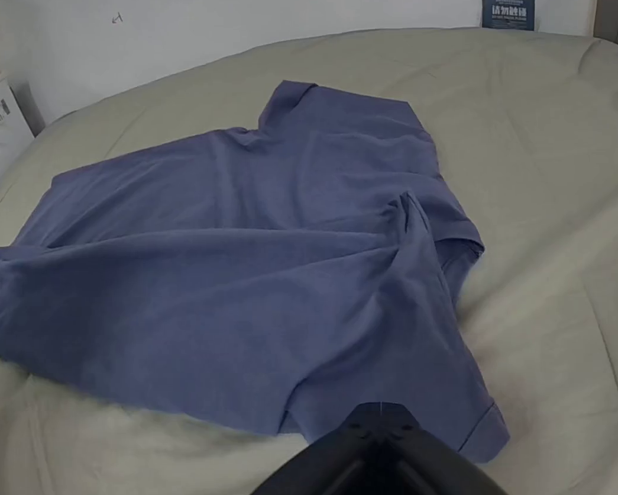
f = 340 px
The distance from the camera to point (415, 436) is 8 cm.
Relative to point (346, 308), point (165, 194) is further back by 17 cm.
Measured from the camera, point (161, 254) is 26 cm away.
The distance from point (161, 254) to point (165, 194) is 13 cm.
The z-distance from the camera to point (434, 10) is 81 cm.
